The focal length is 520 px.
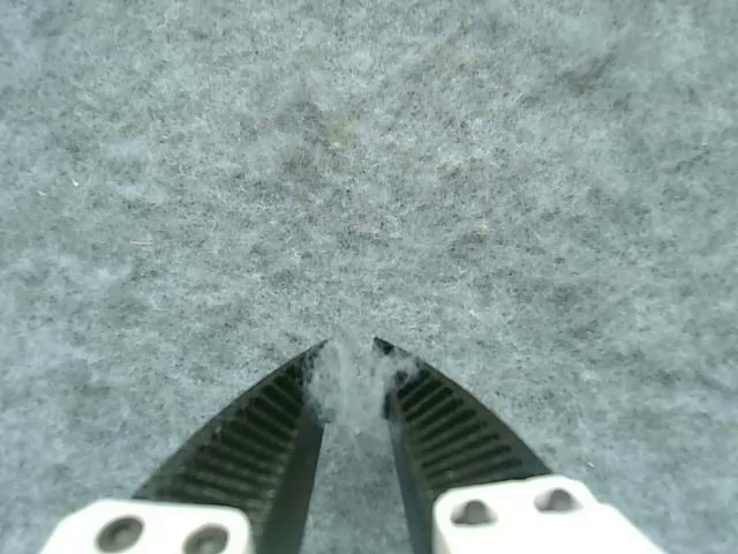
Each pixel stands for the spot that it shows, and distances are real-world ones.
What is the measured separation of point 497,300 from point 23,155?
13.8cm

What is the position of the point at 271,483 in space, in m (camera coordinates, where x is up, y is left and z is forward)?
(-0.035, 0.017, 0.089)

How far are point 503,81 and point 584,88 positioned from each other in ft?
0.071

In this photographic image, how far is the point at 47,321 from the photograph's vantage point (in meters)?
0.142

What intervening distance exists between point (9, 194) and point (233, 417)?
10.0 centimetres

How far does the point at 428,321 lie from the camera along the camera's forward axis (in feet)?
0.453

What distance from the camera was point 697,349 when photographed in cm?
13.4

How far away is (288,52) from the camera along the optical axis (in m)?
0.147

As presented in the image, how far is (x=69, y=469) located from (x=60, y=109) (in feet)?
0.326

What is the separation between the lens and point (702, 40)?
5.58 inches

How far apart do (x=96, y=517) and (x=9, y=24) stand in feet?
0.490

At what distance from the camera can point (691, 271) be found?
136mm

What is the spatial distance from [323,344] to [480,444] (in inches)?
2.08

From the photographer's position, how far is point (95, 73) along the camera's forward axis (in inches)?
5.86

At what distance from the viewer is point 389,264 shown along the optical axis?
0.459ft

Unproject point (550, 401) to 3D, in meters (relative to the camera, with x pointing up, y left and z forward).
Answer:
(-0.033, -0.047, 0.135)

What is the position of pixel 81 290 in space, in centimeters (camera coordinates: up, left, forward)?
(-0.4, 7.9, 14.3)

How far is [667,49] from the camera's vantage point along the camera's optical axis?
0.142 m
